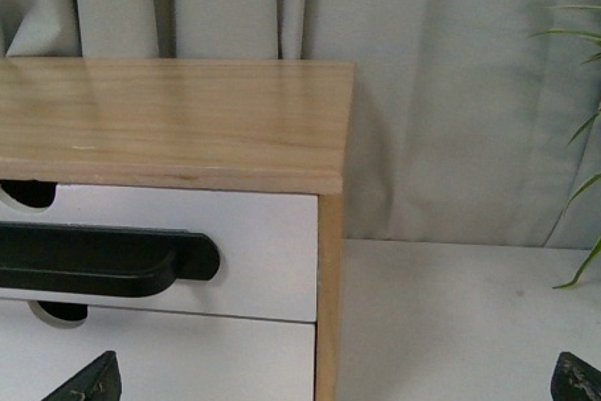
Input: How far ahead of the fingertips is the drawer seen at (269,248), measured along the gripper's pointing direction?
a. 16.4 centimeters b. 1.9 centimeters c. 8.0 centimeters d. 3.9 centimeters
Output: a. 16.4 centimeters
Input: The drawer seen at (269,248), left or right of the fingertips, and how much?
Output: Left by 1.5 centimeters.
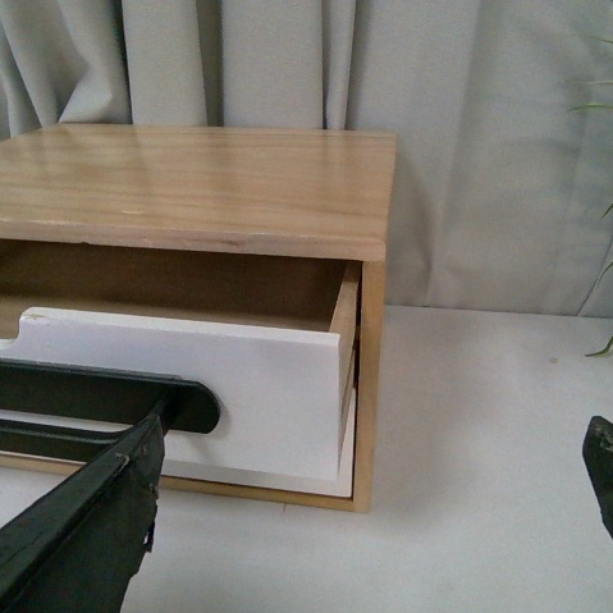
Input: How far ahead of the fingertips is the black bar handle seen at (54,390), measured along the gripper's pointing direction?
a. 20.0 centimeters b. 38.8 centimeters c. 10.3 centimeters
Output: c. 10.3 centimeters
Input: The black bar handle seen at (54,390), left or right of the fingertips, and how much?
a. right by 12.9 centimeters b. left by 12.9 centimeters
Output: b. left by 12.9 centimeters
